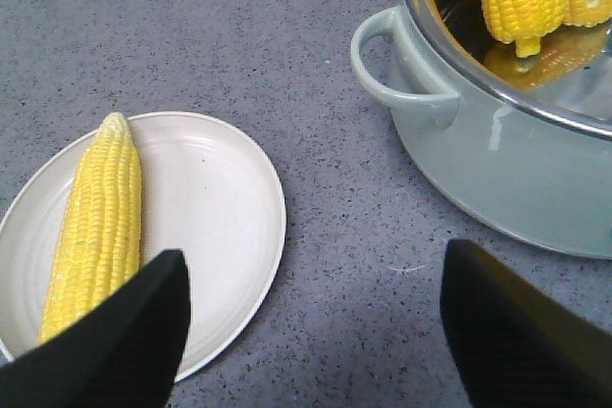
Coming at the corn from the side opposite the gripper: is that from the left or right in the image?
Left
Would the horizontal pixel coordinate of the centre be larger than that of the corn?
Yes
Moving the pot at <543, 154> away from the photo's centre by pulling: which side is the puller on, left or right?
Right
